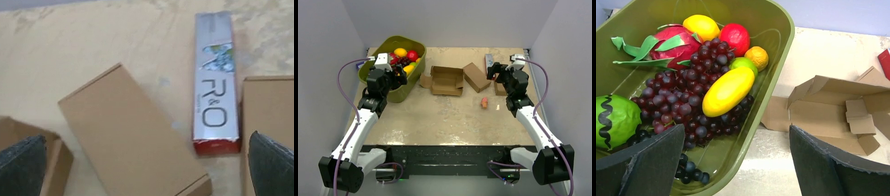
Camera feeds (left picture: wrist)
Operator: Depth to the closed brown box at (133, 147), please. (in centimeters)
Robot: 36.7
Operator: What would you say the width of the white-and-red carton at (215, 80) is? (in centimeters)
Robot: 4.7
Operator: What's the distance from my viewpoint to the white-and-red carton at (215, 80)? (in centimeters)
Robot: 40.3
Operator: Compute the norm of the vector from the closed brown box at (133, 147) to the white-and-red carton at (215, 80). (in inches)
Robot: 4.8
